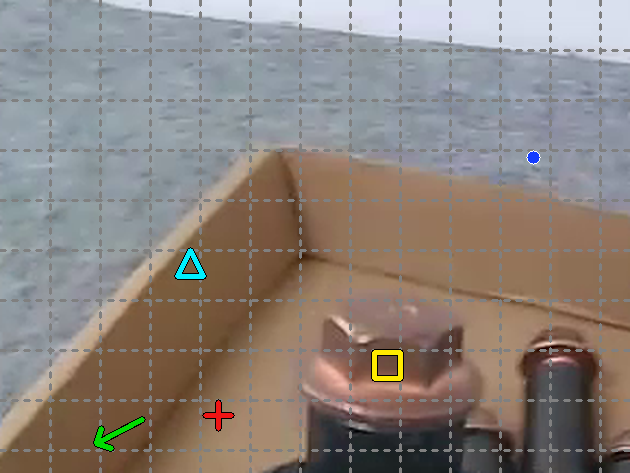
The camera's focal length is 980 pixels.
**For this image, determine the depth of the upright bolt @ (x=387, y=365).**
Its depth is about 10.7 cm.

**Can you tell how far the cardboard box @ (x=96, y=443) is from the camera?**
The cardboard box @ (x=96, y=443) sits about 25.2 cm away.

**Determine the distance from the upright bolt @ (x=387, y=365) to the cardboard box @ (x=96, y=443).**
Looks like 16.2 cm.

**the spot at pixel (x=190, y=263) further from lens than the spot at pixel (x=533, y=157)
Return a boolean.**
false

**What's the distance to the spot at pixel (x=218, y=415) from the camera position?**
It's 27.1 cm away.

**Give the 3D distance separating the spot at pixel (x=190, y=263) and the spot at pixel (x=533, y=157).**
13.1 cm

